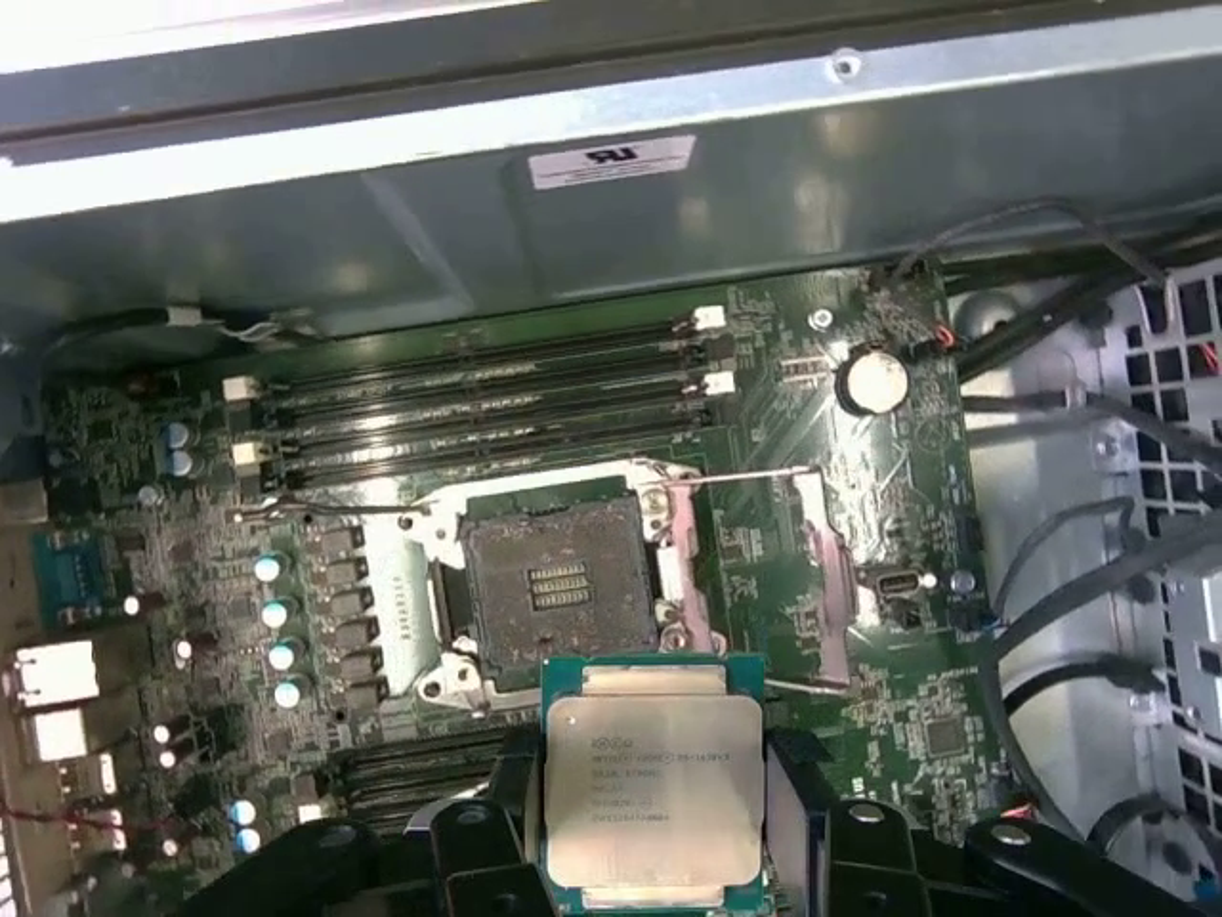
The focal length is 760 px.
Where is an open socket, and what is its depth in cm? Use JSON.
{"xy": [560, 589], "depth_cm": 25.0}
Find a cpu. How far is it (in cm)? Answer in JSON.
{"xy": [653, 791], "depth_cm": 14.8}
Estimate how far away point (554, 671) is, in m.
0.150
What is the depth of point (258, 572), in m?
0.243
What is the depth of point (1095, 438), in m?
0.271
